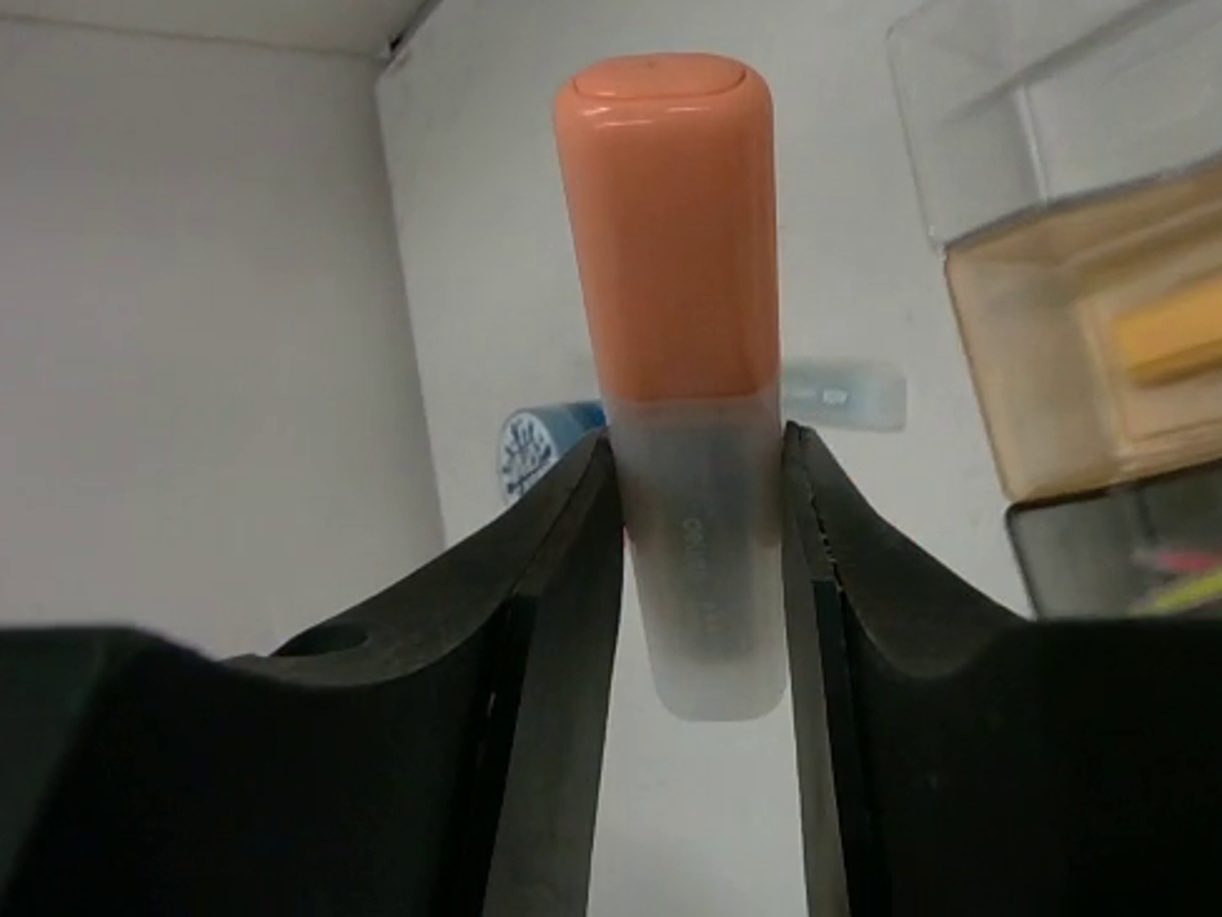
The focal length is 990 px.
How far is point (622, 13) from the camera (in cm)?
53.9
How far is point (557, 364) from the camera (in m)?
0.600
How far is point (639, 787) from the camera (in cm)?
55.1
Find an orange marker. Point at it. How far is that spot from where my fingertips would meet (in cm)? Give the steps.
Where the fingertips would meet: at (706, 451), depth ≈ 14.9 cm
Orange marker: at (667, 139), depth ≈ 10.9 cm
Forward = object depth − fingertip depth = 10.9 − 14.9 = -4.0 cm
Right of the fingertips ≈ -0.3 cm
Down from the fingertips ≈ -3.9 cm
Total distance = √(forward² + right² + down²) = √((-4.0)² + (-0.3)² + (-3.9)²) = 5.6 cm
